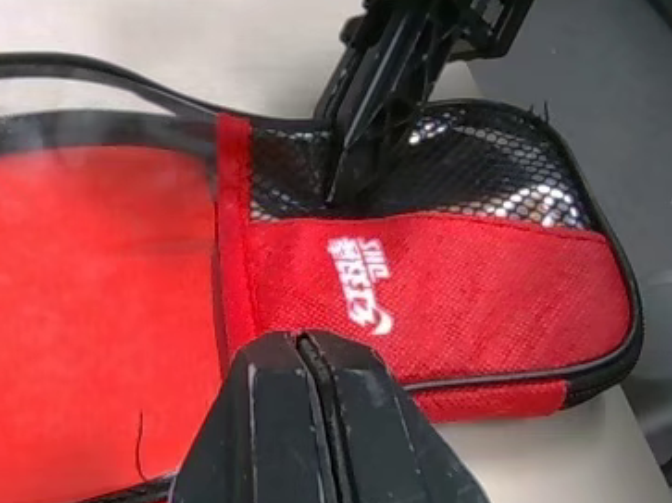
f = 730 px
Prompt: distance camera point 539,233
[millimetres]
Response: 242 mm

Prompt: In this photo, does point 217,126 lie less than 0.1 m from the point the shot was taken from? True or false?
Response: False

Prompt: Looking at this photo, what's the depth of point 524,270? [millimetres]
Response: 231 mm

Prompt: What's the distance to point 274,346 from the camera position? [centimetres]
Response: 8.5 cm

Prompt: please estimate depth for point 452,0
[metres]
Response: 0.234 m

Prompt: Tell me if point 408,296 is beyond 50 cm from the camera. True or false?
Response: False

